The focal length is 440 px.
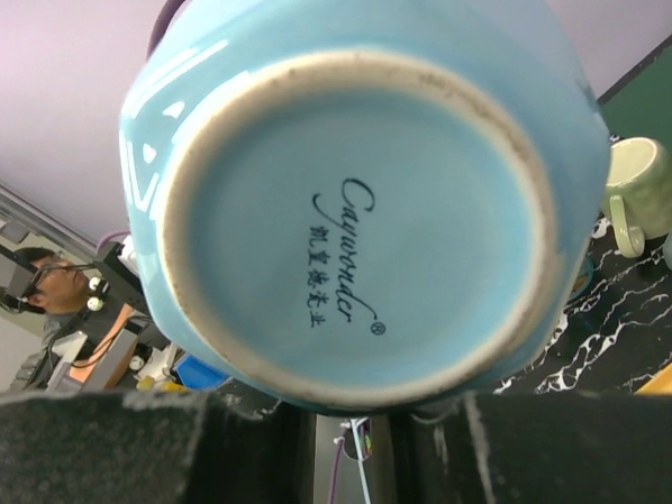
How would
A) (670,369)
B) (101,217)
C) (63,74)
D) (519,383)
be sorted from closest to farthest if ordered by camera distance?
(670,369) → (519,383) → (63,74) → (101,217)

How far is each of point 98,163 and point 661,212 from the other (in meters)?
0.79

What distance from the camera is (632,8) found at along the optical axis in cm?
69.5

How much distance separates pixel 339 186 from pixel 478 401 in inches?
1.63

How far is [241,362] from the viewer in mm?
75

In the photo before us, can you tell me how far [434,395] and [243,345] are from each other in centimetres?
3.3

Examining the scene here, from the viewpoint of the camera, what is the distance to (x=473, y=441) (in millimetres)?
32

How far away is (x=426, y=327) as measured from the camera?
0.07 m

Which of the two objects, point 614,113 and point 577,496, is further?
point 614,113

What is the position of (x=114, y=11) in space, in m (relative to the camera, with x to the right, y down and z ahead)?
(-0.311, -0.337, 0.624)

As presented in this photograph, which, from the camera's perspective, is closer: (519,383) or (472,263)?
(472,263)

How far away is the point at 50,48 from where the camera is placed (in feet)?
2.09

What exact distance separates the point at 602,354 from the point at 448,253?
0.47 m

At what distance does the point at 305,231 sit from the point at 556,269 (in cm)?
4.2

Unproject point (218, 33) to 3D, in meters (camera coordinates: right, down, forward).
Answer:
(-0.017, -0.032, 0.066)

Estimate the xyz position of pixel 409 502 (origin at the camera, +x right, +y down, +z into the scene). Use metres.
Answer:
(0.010, 0.034, 0.058)

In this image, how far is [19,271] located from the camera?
659 millimetres

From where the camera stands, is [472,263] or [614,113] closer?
[472,263]

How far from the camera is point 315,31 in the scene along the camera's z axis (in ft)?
0.20

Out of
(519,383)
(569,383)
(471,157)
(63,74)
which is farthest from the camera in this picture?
(63,74)

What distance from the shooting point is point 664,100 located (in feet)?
1.98

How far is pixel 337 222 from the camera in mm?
69

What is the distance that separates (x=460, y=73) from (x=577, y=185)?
0.03 m
